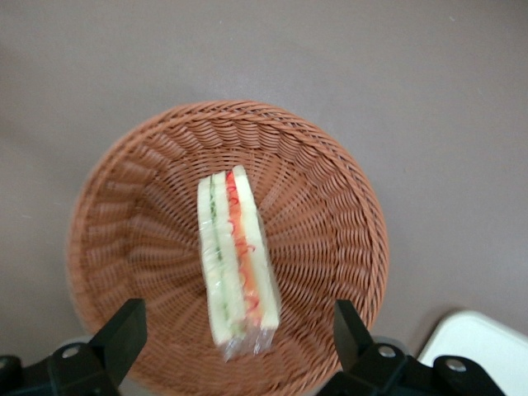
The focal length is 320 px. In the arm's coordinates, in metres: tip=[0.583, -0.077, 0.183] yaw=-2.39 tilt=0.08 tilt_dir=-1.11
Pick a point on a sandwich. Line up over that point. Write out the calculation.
Sandwich: at (235, 264)
Spot straight below the gripper: (247, 261)
Gap right in the image ≈ -0.009 m
Gap up in the image ≈ -0.002 m
Image right, in the arm's axes = (cos(yaw), sin(yaw)) = (cos(-2.39), sin(-2.39)) = (-0.731, -0.683)
Image up, in the arm's axes = (-sin(yaw), cos(yaw)) = (0.683, -0.731)
Move = gap right × image right + gap up × image up = -0.009 × (-0.731, -0.683) + (-0.002) × (0.683, -0.731) = (0.005, 0.008) m
New position = tip + move = (0.583, -0.077) + (0.005, 0.008) = (0.588, -0.069) m
Length of the move = √(0.005² + 0.008²) = 0.009 m
Lined up to begin with (within 0.02 m)? 0.009 < 0.02, so yes
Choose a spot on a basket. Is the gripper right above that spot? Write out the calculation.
Basket: at (330, 190)
Spot straight below the gripper: (247, 261)
Gap right in the image ≈ 0.080 m
Gap up in the image ≈ 0.049 m
Image right, in the arm's axes = (cos(yaw), sin(yaw)) = (cos(-2.39), sin(-2.39)) = (-0.731, -0.683)
Image up, in the arm's axes = (-sin(yaw), cos(yaw)) = (0.683, -0.731)
Move = gap right × image right + gap up × image up = 0.080 × (-0.731, -0.683) + 0.049 × (0.683, -0.731) = (-0.025, -0.090) m
New position = tip + move = (0.583, -0.077) + (-0.025, -0.090) = (0.558, -0.167) m
Length of the move = √((-0.025)² + (-0.090)²) = 0.093 m
Lined up (within 0.02 m)? 0.093 ≥ 0.02, so no
